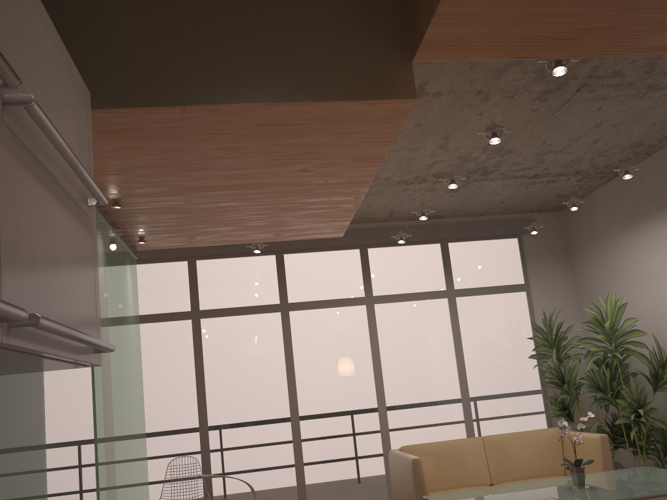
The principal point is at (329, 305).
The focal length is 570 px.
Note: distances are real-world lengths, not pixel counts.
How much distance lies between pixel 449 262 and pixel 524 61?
3.50 m

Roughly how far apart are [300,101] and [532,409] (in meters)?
5.59

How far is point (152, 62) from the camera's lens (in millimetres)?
2366

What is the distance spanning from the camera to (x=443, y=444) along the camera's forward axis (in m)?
5.48

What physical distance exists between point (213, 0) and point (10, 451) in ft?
6.35

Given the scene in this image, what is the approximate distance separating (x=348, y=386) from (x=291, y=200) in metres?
3.48

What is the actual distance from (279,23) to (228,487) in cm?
510

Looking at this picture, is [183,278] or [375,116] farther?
[183,278]

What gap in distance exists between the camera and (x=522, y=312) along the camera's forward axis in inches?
279

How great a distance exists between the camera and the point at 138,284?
656 centimetres

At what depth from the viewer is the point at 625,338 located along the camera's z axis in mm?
5385

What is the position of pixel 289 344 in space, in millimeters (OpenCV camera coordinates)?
(-461, 451, 6660)

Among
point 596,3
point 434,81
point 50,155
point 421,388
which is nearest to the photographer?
point 50,155

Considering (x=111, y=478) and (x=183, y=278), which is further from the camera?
(x=183, y=278)

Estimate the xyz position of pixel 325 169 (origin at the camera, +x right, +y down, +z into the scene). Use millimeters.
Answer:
(-21, -752, 3172)

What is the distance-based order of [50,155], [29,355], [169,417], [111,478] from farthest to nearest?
[169,417] → [111,478] → [50,155] → [29,355]

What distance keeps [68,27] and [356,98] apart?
1210 mm

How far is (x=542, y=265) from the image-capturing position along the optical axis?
23.8 ft

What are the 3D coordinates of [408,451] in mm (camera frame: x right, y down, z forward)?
(743, 1377, 5431)

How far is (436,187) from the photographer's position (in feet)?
19.6

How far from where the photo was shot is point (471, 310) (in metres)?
7.02

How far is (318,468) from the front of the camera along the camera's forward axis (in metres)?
6.48

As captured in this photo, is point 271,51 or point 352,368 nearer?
point 271,51
